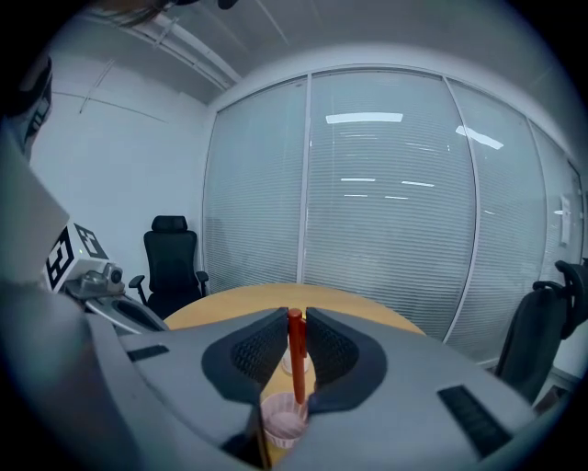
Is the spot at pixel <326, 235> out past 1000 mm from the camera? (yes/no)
No
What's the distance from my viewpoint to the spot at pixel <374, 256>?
From the viewpoint of this photo, the spot at pixel <374, 256> is 741 mm away.
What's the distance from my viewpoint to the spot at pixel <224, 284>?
From the lens, the spot at pixel <224, 284> is about 1241 mm away.
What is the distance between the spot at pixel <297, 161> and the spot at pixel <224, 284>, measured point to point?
Straight-line distance, the spot at pixel <297, 161> to the spot at pixel <224, 284>: 1263 mm.
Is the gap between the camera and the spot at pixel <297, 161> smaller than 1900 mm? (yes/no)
Yes
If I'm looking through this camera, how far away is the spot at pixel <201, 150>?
The spot at pixel <201, 150> has a depth from the camera of 1253 mm.
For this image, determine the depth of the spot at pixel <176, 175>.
The camera is separated from the spot at pixel <176, 175> by 1142 mm.
